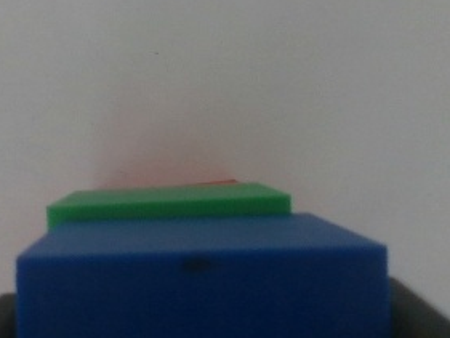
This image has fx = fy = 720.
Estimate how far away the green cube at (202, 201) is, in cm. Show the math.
Physical span ≈ 7.2 cm
Edges: (46, 210), (291, 196)
Apparent span = √((291 - 46)² + (210 - 196)²) = 245 px
Distance = focal length · physical span / apparent span = 720 · 7.2 / 245 = 21.2 cm
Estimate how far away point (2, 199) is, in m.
0.25
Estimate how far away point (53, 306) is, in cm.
10.5
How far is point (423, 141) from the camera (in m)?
0.26
